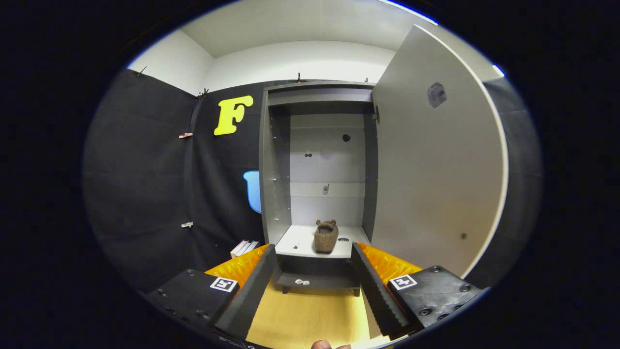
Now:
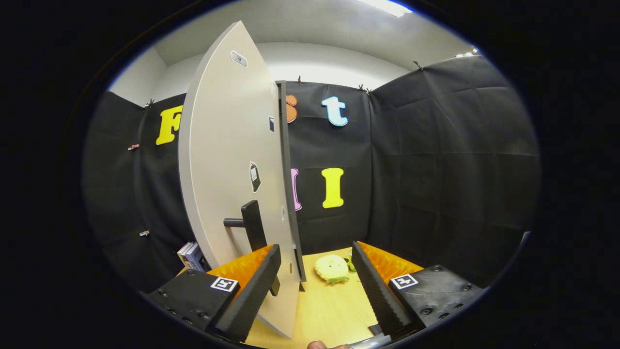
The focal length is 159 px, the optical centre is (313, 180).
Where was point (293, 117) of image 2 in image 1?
hidden
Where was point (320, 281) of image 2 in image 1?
hidden
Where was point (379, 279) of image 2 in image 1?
on the gripper
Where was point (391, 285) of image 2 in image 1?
on the gripper
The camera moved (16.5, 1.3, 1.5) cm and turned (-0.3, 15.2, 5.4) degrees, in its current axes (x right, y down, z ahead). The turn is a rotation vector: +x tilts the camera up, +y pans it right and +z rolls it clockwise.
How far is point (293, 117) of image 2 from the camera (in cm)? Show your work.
Same point in image 1: hidden, so can't triangulate
Estimated depth ≈ 86.2 cm
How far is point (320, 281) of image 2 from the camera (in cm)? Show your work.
Same point in image 1: hidden, so can't triangulate
Estimated depth ≈ 58.5 cm
